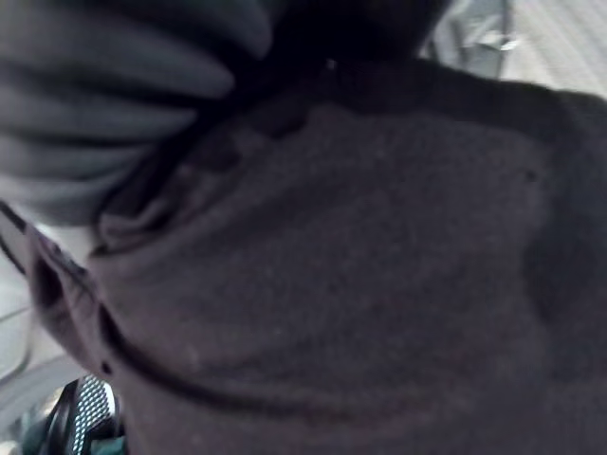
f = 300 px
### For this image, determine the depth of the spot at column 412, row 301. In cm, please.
7.3 cm

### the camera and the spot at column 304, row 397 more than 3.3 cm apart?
yes

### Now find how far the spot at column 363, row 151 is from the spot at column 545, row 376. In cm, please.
6.2 cm

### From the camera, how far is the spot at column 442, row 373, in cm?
6.6 cm

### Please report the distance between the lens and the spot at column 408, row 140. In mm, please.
71 mm

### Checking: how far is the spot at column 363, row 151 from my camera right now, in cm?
6.9 cm

